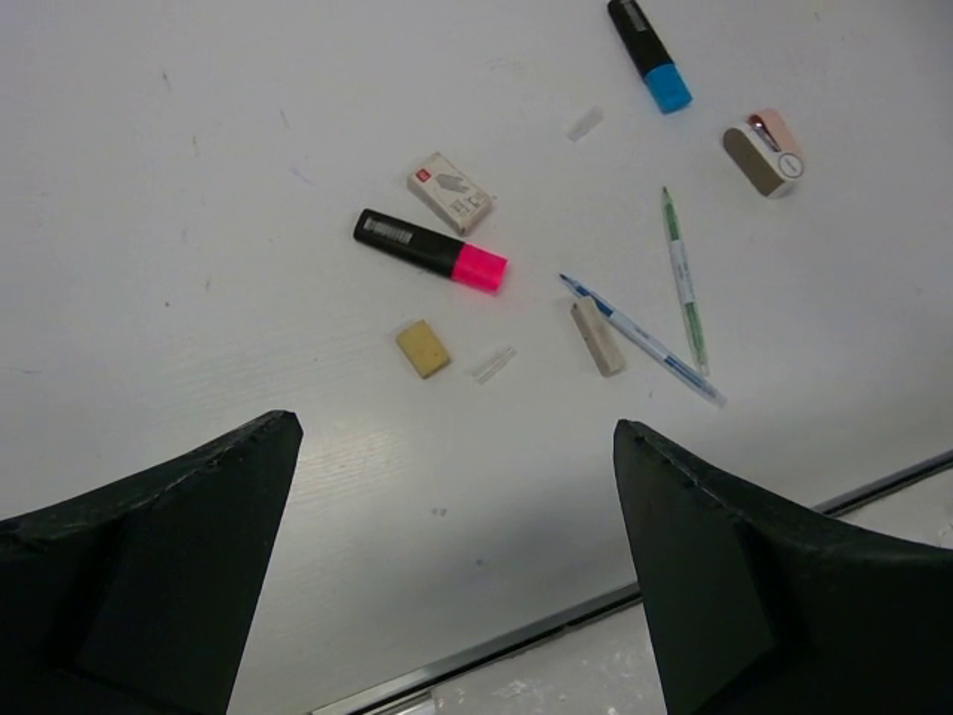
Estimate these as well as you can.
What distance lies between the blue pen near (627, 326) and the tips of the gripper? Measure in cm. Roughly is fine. The separation between the fingertips and the blue pen near (627, 326) measures 28 cm.
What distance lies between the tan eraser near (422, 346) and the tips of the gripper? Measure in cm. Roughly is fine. The separation between the fingertips and the tan eraser near (422, 346) measures 23 cm.
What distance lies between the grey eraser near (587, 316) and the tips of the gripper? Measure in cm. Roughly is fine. The separation between the fingertips and the grey eraser near (587, 316) measures 26 cm.
